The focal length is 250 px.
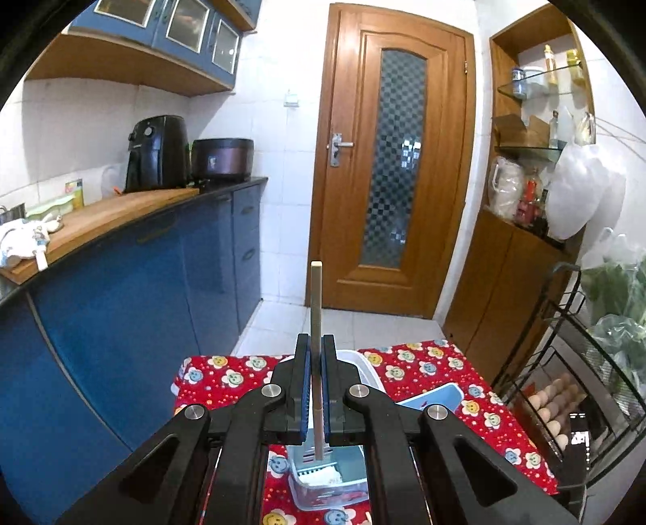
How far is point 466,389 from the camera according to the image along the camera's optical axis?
382mm

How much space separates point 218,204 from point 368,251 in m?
0.884

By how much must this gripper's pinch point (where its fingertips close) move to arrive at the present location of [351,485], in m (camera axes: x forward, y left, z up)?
(0.020, -0.028, -0.139)

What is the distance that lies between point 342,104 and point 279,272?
1.065 m

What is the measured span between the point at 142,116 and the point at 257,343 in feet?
4.399

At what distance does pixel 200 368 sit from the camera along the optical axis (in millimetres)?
403

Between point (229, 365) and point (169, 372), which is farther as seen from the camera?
point (169, 372)

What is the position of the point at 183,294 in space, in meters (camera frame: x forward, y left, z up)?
(0.696, 0.419, -0.058)

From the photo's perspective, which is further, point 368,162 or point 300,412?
point 368,162

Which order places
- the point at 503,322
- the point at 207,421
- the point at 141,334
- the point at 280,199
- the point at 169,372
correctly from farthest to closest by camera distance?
the point at 280,199
the point at 503,322
the point at 169,372
the point at 141,334
the point at 207,421

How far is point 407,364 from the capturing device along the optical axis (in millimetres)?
457

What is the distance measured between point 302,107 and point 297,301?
47.07 inches

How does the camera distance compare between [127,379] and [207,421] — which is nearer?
[207,421]

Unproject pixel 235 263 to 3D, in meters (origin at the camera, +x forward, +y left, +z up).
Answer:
(1.117, 0.381, 0.055)

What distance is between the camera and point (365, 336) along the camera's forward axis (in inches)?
55.18

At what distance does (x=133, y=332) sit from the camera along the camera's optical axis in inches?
18.20

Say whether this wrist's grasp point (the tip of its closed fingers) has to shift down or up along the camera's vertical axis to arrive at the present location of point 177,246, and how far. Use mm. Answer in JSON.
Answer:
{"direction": "up", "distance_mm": 117}

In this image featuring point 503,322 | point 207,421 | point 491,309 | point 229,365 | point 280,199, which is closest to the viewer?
point 207,421

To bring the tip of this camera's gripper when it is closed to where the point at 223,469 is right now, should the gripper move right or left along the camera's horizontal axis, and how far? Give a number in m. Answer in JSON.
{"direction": "left", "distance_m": 0.024}

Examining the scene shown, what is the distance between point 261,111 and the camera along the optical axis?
112.9cm

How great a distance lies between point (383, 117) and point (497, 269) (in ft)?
3.088

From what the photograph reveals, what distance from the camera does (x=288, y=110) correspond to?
3.678ft

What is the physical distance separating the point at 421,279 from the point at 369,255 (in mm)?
373

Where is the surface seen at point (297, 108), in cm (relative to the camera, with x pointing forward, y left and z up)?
(111.4, 11.0, 89.5)

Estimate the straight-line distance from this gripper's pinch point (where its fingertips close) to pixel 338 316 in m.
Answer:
1.452

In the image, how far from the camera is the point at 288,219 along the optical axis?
140.1cm

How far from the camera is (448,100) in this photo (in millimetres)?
975
